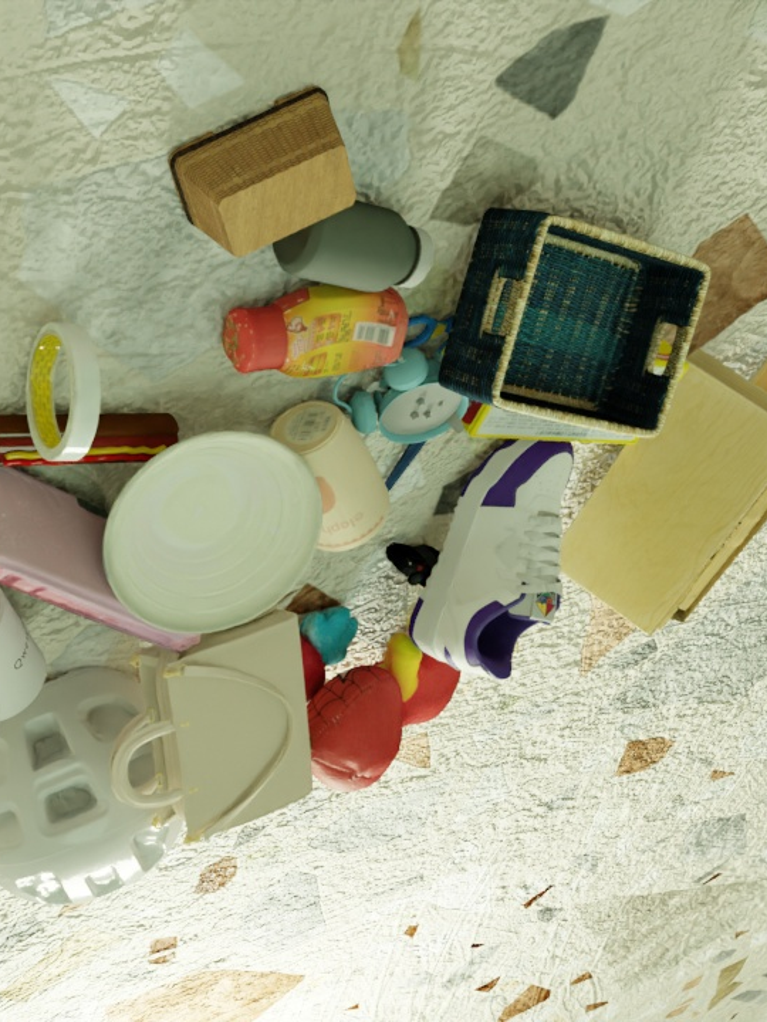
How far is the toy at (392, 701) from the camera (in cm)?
126.6
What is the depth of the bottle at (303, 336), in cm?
96.3
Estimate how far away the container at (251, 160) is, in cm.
84.4
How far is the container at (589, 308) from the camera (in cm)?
100.4
